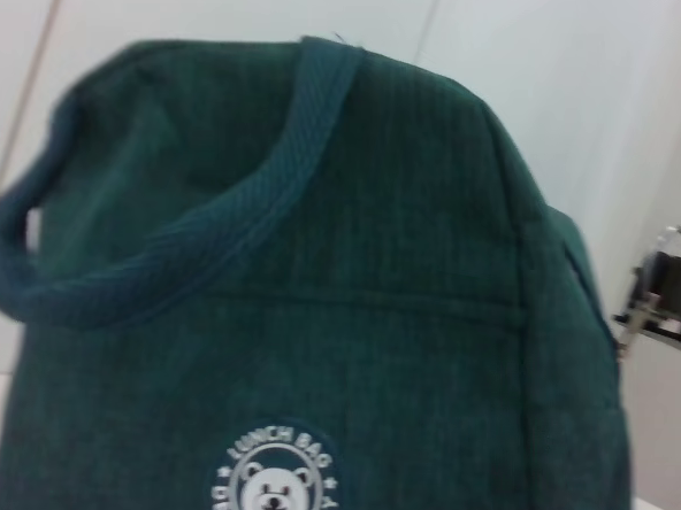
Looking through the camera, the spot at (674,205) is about 133.5 cm away.
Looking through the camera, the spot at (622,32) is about 100.5 cm away.
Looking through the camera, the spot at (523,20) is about 79.7 cm away.
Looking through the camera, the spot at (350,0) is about 58.2 cm away.
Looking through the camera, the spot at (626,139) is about 114.4 cm away.
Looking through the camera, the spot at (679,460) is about 128.8 cm away.
